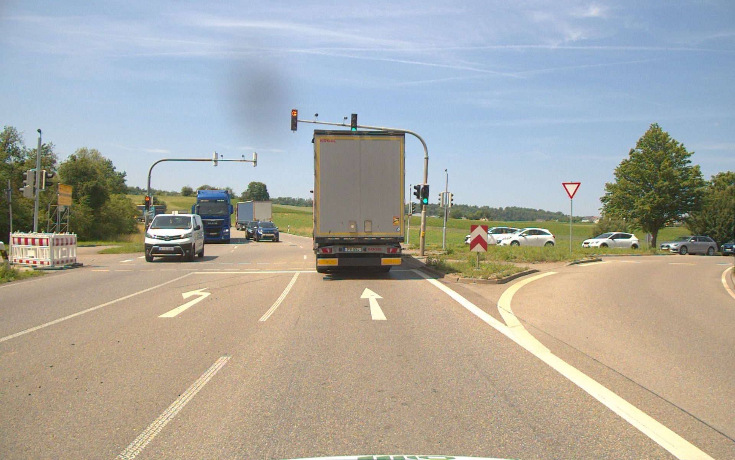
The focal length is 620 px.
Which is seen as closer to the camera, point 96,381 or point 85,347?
point 96,381

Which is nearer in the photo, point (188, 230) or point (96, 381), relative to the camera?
point (96, 381)

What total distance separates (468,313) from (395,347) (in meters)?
3.63

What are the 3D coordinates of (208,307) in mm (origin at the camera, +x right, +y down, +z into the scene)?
(-3045, 1421, 11367)

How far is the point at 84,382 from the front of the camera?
19.4ft

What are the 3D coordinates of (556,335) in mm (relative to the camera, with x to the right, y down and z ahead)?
(2672, 1516, 9019)

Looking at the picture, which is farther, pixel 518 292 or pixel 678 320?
pixel 518 292

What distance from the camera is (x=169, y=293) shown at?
45.4 ft

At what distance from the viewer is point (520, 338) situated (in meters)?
8.66

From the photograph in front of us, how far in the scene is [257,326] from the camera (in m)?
9.30

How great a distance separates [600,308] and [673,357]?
193 inches

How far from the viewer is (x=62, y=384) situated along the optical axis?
19.3ft

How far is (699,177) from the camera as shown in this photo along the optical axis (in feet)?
175

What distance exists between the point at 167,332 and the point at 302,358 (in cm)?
252

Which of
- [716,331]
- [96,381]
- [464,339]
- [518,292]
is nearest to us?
[96,381]

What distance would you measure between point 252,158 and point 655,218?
37794 millimetres

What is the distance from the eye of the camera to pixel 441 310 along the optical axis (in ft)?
37.6

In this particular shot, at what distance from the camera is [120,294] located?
13.3m

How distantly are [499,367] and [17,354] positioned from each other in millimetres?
5557

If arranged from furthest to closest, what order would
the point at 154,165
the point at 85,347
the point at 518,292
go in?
the point at 154,165, the point at 518,292, the point at 85,347

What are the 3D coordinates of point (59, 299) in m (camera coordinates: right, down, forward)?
(-6.35, 1.42, 12.50)

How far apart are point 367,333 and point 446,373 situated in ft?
8.21

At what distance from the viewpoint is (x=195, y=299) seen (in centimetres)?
1262
